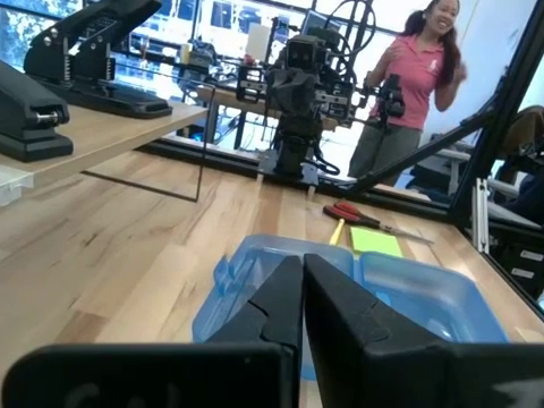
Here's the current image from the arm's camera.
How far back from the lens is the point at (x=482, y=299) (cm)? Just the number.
38.8
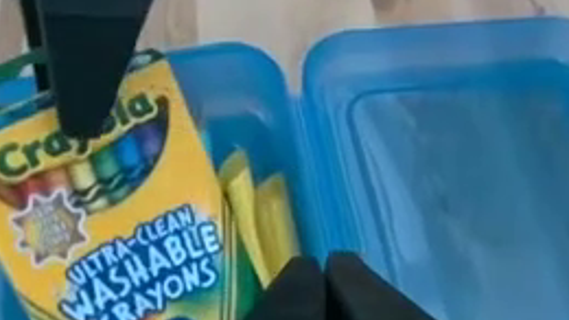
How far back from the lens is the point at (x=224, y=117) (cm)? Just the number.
30.8
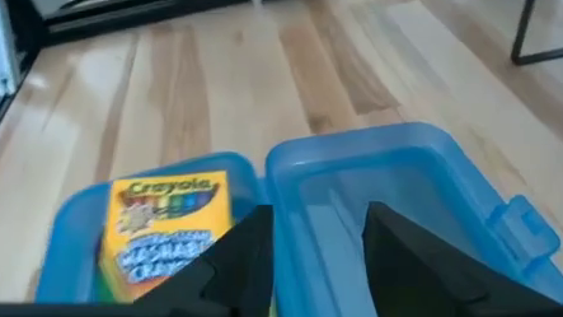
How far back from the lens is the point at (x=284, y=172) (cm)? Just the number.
29.9
